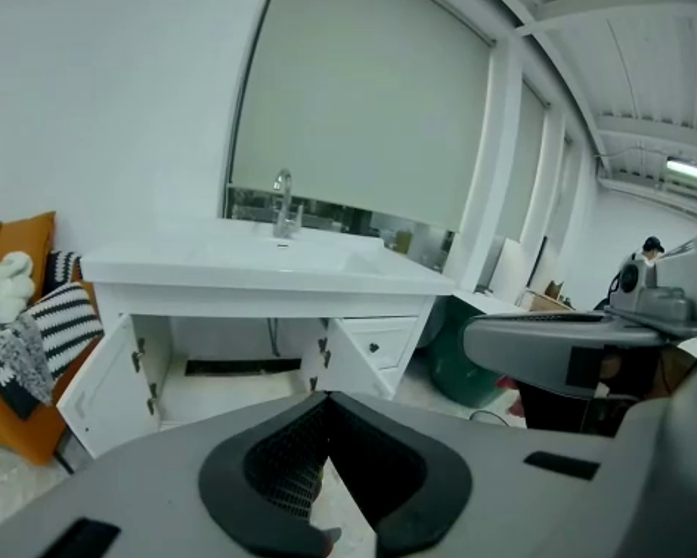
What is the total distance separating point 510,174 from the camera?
1.545 m

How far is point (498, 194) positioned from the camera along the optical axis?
1.434m

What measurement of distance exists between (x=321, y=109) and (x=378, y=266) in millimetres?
822

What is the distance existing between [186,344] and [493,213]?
2102 millimetres

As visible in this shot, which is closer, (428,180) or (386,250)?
(386,250)

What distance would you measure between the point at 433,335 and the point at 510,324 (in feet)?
4.210

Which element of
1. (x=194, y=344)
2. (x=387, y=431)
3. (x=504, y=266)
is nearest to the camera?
(x=387, y=431)

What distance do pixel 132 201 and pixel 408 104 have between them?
146.0 cm

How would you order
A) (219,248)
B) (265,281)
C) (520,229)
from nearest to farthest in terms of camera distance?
(265,281) → (219,248) → (520,229)

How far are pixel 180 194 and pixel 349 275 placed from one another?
73.8 cm

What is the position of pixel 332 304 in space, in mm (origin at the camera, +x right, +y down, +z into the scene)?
(-42, 71, 604)

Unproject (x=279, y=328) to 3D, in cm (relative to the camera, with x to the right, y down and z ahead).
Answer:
(-32.5, 23.8, 101.5)

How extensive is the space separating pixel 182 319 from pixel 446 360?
55.16 inches

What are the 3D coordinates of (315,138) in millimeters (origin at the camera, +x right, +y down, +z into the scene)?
(-151, -692, 979)

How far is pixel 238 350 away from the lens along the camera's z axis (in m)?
1.030

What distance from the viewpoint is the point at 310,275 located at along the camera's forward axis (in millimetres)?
502

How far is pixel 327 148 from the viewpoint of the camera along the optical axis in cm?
102.2

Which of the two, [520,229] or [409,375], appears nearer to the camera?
[409,375]

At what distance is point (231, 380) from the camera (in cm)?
80.0

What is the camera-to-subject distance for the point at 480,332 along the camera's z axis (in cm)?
11.1

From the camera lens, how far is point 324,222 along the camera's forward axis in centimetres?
124.4

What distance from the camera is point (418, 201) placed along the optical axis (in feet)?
4.454

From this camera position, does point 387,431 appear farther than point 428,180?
No
